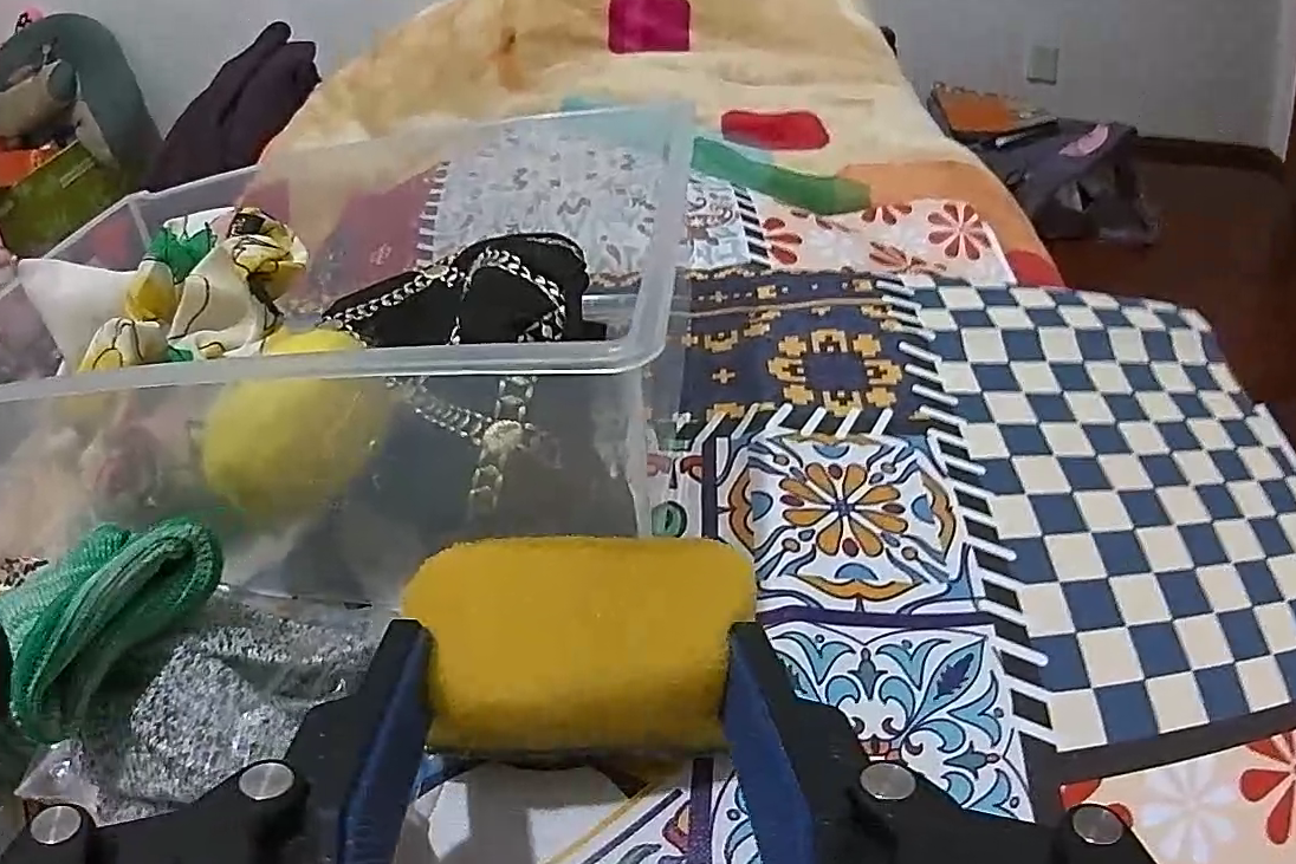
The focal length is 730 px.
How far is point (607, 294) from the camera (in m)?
0.273
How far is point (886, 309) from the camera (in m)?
0.235
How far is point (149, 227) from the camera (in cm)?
28.1
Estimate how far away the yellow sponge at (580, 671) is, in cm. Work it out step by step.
True size ≈ 3.6 cm
Edge pixels: (577, 536), (582, 750)
Size in pixels = √((582 - 577)² + (750 - 536)²) = 214 px
Depth = focal length × true size / size in pixels = 730 × 3.6 / 214 = 12.3 cm
